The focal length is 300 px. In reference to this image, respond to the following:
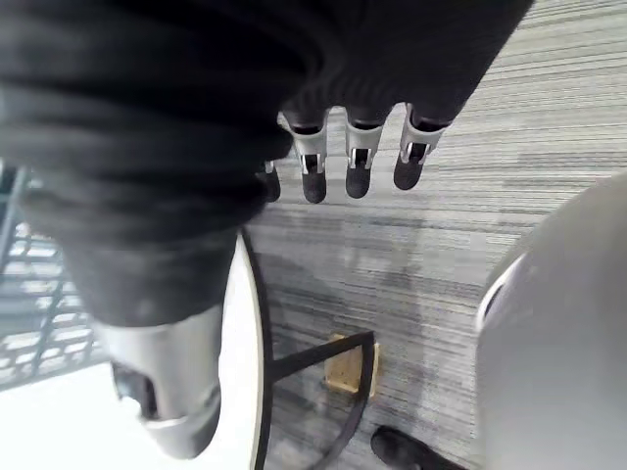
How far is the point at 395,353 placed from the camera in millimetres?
651

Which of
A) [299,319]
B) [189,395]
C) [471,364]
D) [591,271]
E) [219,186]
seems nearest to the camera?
[219,186]

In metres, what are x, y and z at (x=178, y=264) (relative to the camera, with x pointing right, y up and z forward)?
(-0.026, -0.004, 0.061)

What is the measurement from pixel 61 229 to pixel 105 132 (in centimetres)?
2.2

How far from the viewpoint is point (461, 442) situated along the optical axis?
0.574 m

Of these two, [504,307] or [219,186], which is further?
[504,307]

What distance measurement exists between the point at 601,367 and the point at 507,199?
0.623 m

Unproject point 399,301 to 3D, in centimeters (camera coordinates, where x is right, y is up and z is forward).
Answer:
(20.9, -12.3, 66.5)

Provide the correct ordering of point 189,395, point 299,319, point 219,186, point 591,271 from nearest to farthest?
point 219,186
point 189,395
point 591,271
point 299,319

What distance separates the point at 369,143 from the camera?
6.67 inches

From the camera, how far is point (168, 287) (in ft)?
0.207

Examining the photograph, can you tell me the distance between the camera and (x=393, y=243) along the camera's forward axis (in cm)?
69.1

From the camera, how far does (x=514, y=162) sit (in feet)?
2.002

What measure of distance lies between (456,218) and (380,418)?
0.464 m

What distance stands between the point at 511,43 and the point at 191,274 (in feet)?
2.886

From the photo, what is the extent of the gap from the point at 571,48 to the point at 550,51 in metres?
0.038

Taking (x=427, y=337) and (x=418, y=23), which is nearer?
(x=418, y=23)

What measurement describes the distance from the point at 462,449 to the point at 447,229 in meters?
0.437

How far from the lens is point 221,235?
2.50 inches

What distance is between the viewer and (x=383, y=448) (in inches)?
24.06

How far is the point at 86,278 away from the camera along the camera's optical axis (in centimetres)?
6.0

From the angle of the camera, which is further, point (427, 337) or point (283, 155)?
point (427, 337)

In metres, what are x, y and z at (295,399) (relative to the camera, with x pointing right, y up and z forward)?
(-0.026, -0.382, 0.740)
